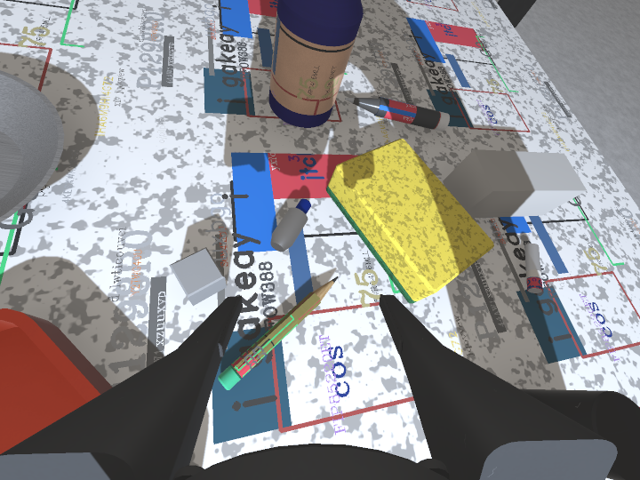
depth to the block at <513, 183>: 0.239 m
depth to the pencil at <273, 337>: 0.179 m
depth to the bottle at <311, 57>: 0.213 m
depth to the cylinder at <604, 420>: 0.149 m
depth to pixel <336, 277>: 0.209 m
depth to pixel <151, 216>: 0.203 m
